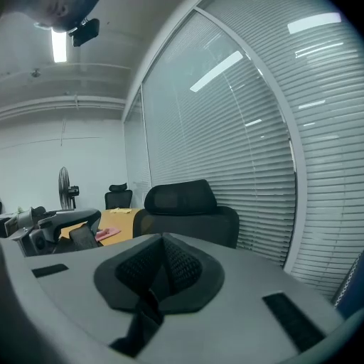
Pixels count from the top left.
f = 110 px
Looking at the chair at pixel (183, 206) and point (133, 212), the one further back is point (133, 212).
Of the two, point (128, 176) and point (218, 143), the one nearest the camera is point (218, 143).
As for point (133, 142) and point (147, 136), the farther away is point (133, 142).
